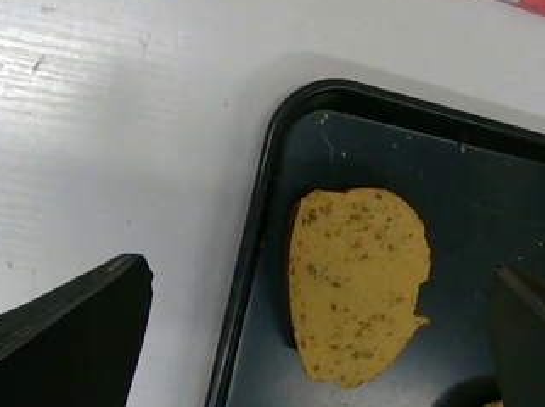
Query: Tell me if the bread slice at column 357, row 285 is beyond 20 cm from the camera.
(A) Yes (B) No
Result: (A) Yes
Query: So how far away from us is the spot at column 236, row 301 in this picture?
(A) 22.3 cm (B) 14.4 cm (C) 34.5 cm (D) 9.3 cm
Result: (C) 34.5 cm
Query: Tell me the distance from the camera to the spot at column 151, row 172.
(A) 17.3 cm (B) 139.0 cm (C) 69.4 cm (D) 34.7 cm
Result: (D) 34.7 cm
Query: In this picture, how far from the camera is the spot at column 270, row 404?
(A) 23.7 cm (B) 38.1 cm
Result: (B) 38.1 cm
Query: what's the real distance the spot at column 523, row 202 to the bread slice at column 357, row 285
(A) 12.7 cm (B) 24.6 cm
Result: (A) 12.7 cm
